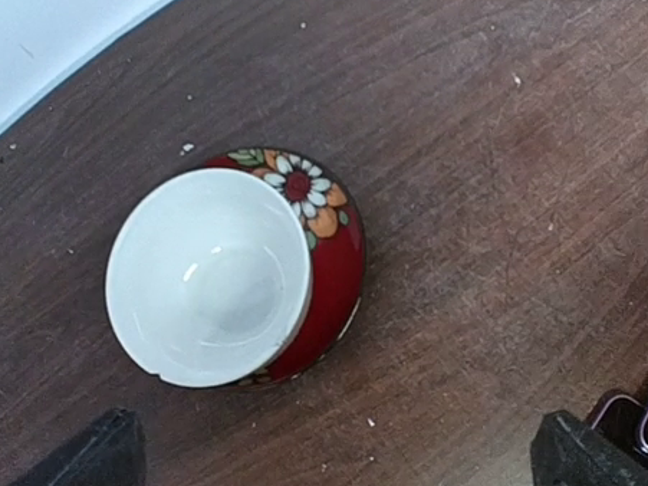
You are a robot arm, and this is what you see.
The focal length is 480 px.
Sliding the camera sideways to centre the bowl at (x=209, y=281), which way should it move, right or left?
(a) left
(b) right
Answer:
a
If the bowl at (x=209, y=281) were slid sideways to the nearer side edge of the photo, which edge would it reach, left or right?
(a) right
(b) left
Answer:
b
